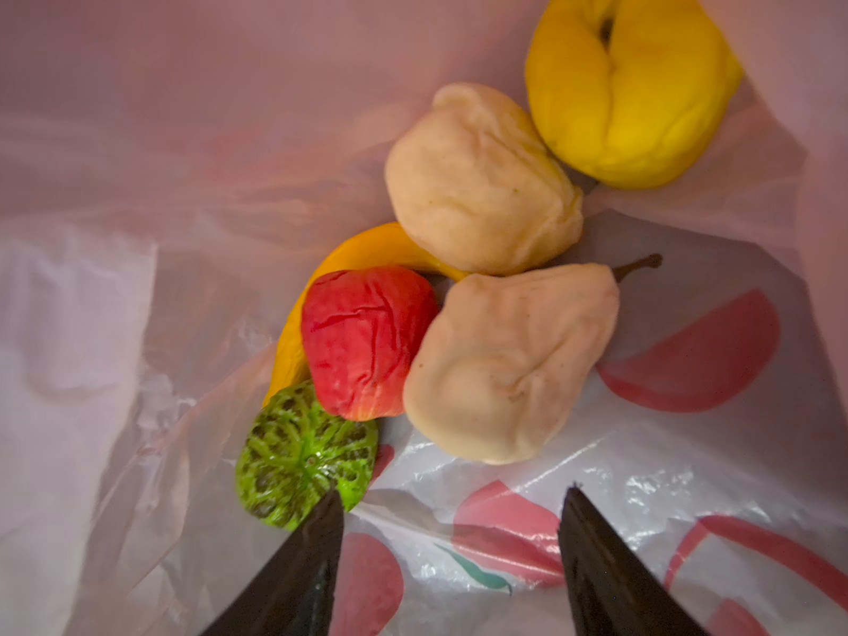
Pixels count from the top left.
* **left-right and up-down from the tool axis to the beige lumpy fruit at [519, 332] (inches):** right: 1.0, up: 1.0
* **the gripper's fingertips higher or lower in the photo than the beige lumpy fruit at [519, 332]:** lower
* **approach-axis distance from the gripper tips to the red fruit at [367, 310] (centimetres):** 7.6
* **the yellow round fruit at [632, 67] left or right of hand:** right
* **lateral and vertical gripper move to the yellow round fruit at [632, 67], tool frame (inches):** right: 2.3, up: 4.0
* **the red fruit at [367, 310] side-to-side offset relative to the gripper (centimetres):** left: 3.6
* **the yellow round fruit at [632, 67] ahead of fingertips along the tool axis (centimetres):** 7.5
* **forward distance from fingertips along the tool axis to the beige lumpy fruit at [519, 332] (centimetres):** 4.6
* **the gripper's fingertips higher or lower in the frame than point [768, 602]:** higher
